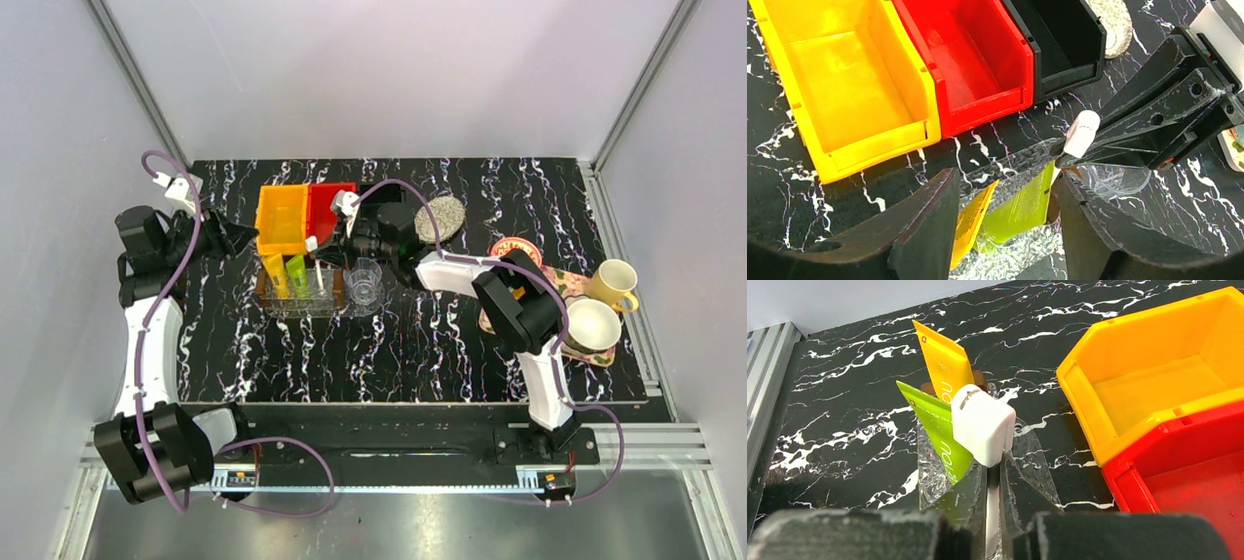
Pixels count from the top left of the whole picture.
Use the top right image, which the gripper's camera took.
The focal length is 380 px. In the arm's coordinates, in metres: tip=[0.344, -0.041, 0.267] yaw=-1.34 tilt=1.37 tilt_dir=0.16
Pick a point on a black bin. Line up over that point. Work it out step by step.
Black bin: at (1055, 19)
Where the gripper would land: (918, 270)
Gap right in the image ≈ 0.143 m
Gap up in the image ≈ 0.339 m
Image right, in the arm's axes = (cos(yaw), sin(yaw)) = (cos(-1.34), sin(-1.34)) = (0.229, -0.973)
Image up, in the arm's axes = (-sin(yaw), cos(yaw)) = (0.973, 0.229)
Move = gap right × image right + gap up × image up = 0.143 × (0.229, -0.973) + 0.339 × (0.973, 0.229) = (0.363, -0.062) m
Target = tip + move = (0.344, -0.041) + (0.363, -0.062) = (0.707, -0.103) m
Distance to move = √(0.363² + (-0.062)²) = 0.368 m
Lined up before the move (within 0.02 m)? 0.368 ≥ 0.02, so no
